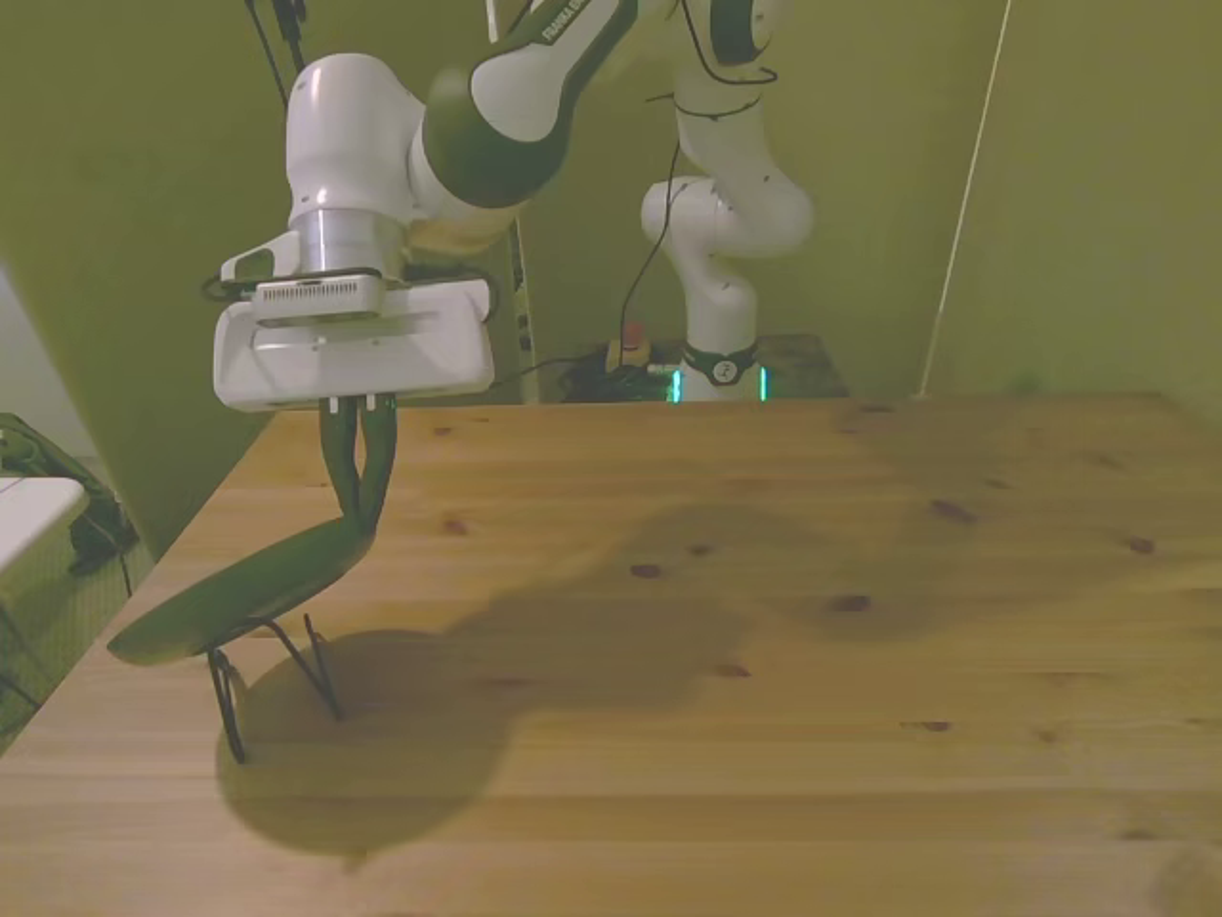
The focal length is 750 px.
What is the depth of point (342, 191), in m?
0.522
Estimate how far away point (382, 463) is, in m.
0.542
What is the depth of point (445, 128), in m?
0.493
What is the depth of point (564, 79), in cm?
53.4
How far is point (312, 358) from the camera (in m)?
0.534
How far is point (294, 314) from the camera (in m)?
0.539
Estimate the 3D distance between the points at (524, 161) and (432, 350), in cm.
14.4
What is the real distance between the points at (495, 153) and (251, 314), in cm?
21.2
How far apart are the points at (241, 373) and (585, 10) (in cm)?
37.2
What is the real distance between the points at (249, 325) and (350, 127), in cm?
15.9
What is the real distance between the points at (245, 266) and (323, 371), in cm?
9.2
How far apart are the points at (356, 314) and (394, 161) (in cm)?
11.7
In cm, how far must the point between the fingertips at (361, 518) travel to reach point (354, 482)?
2.7
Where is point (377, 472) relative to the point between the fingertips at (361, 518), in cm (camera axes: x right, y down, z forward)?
1.3, -3.3, -0.6
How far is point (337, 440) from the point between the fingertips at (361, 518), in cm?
5.9
